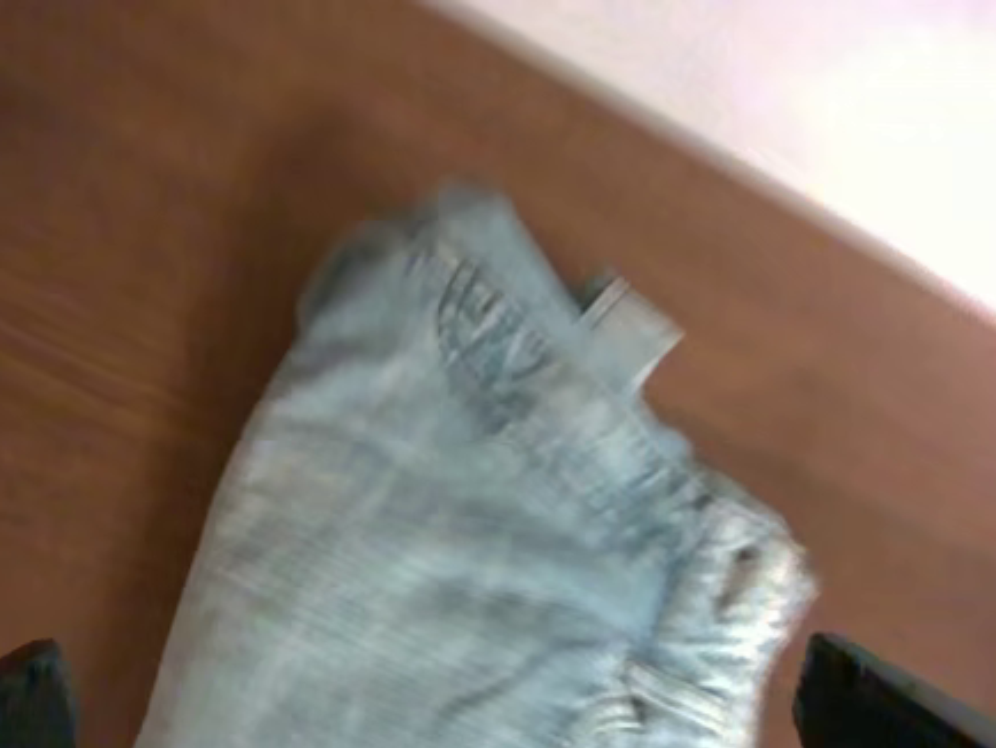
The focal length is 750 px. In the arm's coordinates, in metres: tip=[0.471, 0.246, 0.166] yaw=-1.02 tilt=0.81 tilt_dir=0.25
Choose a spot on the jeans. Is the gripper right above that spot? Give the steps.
Jeans: at (496, 597)
Going straight down, the gripper lands at: (301, 660)
Offset right in the picture: about 0.062 m
Offset up in the picture: about 0.019 m
Picture right, in the arm's axes = (cos(yaw), sin(yaw)) = (cos(-1.02), sin(-1.02)) = (0.523, -0.852)
Picture up, in the arm's axes = (-sin(yaw), cos(yaw)) = (0.852, 0.523)
Move = offset right * picture right + offset up * picture up = 0.062 * (0.523, -0.852) + 0.019 * (0.852, 0.523) = (0.049, -0.043) m
Goal = tip + move = (0.471, 0.246) + (0.049, -0.043) = (0.520, 0.203) m
Length of the move = sqrt(0.049^2 + (-0.043)^2) = 0.065 m
Lined up (within 0.02 m)? 0.065 >= 0.02, so no
